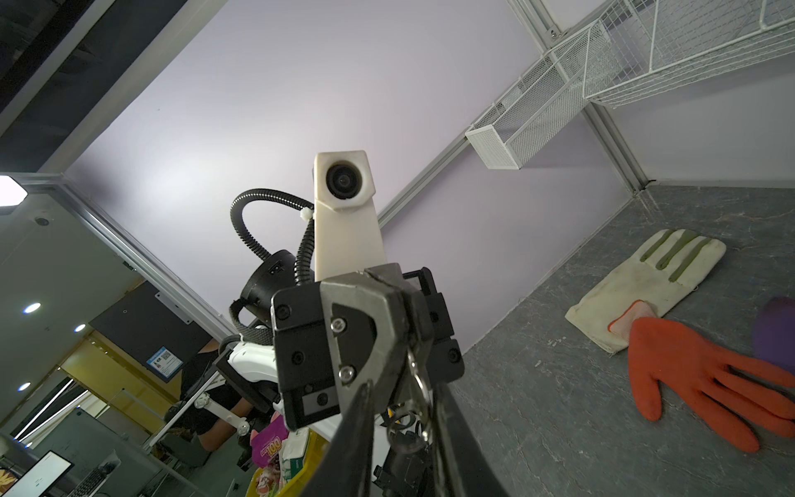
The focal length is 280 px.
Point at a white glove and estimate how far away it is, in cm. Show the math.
Pixel: (645, 280)
Endpoints: (626, 259), (670, 310)
Apparent size = sqrt((670 - 626)^2 + (310 - 259)^2) = 67 px
Actual size ≈ 12.2 cm
Distance = focal length * actual size / apparent size = 280 * 12.2 / 67 = 51.0 cm
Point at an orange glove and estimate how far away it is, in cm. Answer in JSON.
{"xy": [688, 370], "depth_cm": 35.5}
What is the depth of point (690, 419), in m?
0.340
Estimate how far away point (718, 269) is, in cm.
43.6
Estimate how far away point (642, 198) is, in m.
0.667
